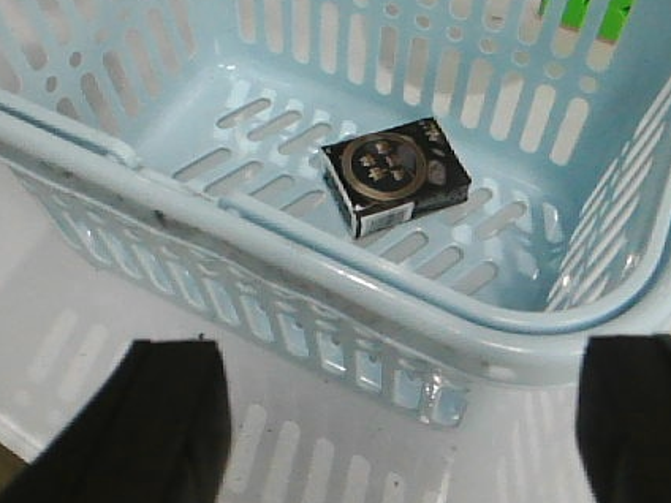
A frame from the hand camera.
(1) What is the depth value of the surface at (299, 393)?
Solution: roughly 0.41 m
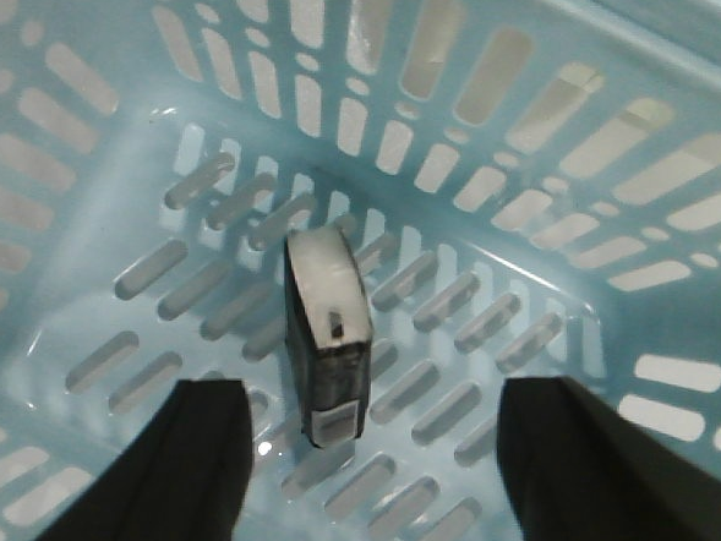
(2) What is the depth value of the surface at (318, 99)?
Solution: roughly 0.23 m
